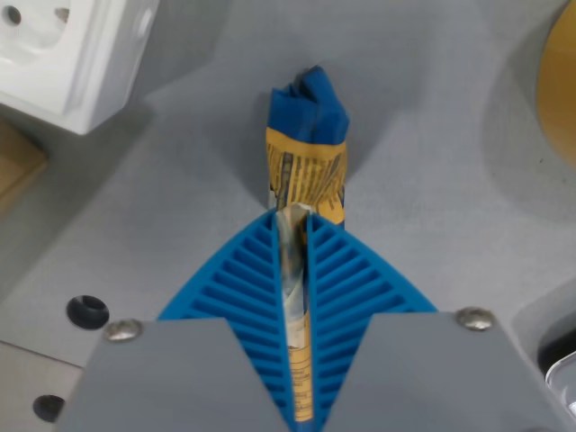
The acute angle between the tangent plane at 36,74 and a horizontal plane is 6°.
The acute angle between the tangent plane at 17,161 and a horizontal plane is 89°.
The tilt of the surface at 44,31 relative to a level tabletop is 39°.
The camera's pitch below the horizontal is 64°.
